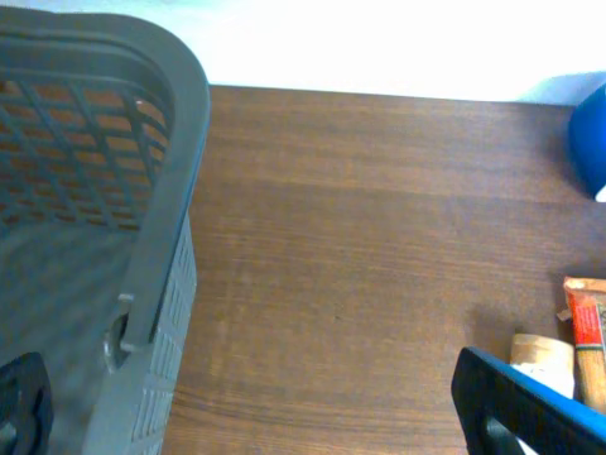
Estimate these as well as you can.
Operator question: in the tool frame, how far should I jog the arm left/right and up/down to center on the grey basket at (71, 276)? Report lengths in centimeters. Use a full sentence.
To line the gripper up with the grey basket at (71, 276) in its own frame, it should move 20.2 cm left and 17.4 cm down.
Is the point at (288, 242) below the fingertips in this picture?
No.
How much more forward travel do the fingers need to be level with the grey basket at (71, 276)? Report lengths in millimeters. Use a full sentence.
The forward offset of the grey basket at (71, 276) from the gripper's fingertips along the gripper's pointing direction is 311 mm.
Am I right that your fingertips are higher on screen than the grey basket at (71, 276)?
No.
